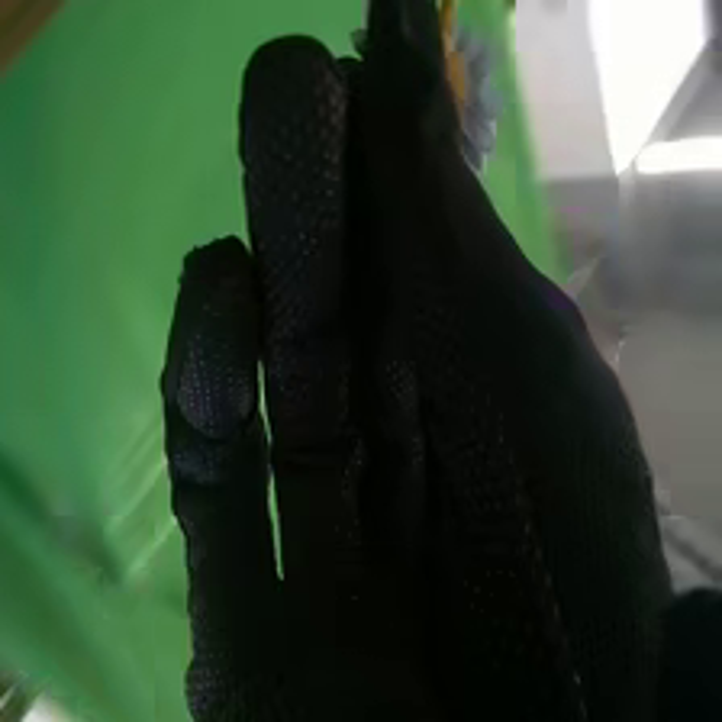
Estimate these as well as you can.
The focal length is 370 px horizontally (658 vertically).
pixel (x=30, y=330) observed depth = 12.0 inches
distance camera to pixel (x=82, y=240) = 12.4 inches
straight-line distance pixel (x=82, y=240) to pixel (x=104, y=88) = 3.0 inches
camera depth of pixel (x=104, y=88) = 12.2 inches
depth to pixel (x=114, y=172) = 12.6 inches
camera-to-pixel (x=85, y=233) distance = 12.4 inches
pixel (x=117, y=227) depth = 12.9 inches
